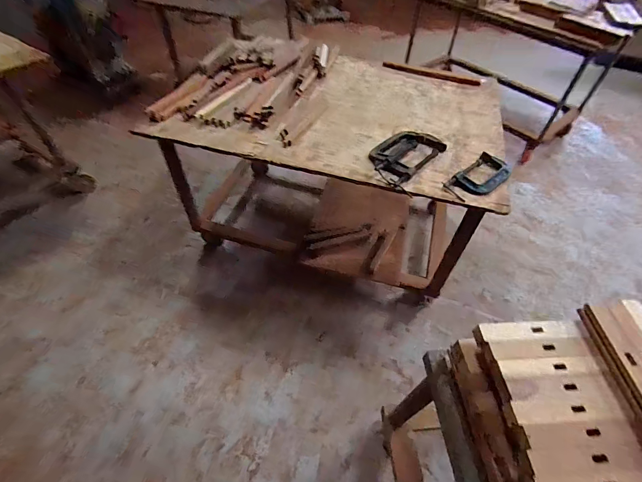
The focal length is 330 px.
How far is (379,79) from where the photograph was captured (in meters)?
1.44

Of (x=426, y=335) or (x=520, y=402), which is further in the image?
(x=426, y=335)

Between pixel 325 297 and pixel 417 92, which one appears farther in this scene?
pixel 325 297

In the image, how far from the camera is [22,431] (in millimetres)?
1203

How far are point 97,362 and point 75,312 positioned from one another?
31.2cm

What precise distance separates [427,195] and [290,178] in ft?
4.49

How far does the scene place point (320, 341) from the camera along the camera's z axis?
1452 mm

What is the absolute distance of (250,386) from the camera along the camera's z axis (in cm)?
131.6

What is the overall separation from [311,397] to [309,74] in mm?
1293

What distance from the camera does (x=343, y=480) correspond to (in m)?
1.14

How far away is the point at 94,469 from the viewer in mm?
1151

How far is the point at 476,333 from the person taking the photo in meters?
0.56

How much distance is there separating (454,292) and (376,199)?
0.60 metres

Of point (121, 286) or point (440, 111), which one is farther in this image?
point (121, 286)

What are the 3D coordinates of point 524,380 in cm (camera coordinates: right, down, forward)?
(31.1, 21.3, 50.4)

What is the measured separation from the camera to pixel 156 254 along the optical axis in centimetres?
170.4

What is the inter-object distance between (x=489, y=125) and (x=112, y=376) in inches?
69.92

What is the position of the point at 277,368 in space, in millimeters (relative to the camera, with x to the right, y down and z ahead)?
(-181, 530, 1369)

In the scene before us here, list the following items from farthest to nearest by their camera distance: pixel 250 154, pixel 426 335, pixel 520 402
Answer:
pixel 426 335
pixel 250 154
pixel 520 402

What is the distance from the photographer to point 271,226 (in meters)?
1.84

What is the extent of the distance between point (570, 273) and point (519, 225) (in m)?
0.38

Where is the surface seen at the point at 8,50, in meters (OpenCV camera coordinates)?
(-1.585, -0.965, 1.675)

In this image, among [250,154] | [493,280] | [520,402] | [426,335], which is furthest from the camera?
[493,280]
